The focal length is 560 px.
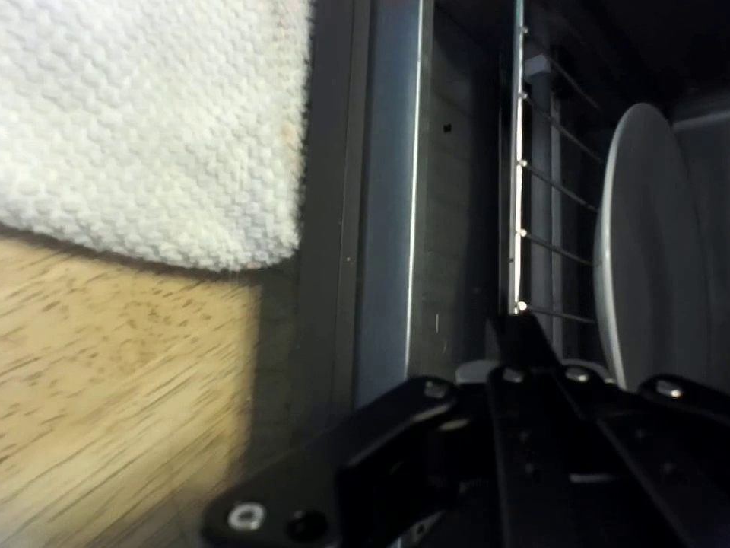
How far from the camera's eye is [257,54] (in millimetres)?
184

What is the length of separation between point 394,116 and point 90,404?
5.31 inches

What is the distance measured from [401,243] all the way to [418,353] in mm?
38

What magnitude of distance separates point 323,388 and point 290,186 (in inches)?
2.58

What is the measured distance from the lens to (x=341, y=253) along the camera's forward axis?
0.19m

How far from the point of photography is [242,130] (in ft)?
0.58

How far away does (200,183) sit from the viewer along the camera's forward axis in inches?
6.70

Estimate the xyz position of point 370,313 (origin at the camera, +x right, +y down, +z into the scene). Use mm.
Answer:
(2, 14, 193)

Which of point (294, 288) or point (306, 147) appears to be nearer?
point (306, 147)

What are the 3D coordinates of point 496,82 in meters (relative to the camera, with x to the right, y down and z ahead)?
(0.070, -0.102, 0.292)

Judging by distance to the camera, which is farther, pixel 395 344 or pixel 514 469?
pixel 395 344

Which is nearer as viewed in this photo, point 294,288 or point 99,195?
point 99,195

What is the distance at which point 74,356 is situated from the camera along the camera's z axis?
157 millimetres

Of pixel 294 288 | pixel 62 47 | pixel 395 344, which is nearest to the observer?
pixel 62 47

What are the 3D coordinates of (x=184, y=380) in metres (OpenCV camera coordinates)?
(-0.056, 0.033, 0.179)

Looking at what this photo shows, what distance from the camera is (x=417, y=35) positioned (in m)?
0.21

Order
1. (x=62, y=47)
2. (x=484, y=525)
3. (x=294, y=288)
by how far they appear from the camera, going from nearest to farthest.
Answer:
1. (x=484, y=525)
2. (x=62, y=47)
3. (x=294, y=288)

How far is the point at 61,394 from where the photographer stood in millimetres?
155

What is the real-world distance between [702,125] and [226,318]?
30.5cm

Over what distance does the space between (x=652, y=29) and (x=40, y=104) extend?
26.0 cm

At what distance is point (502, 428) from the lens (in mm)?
98

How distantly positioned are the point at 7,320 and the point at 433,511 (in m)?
0.11

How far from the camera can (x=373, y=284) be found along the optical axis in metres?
0.20
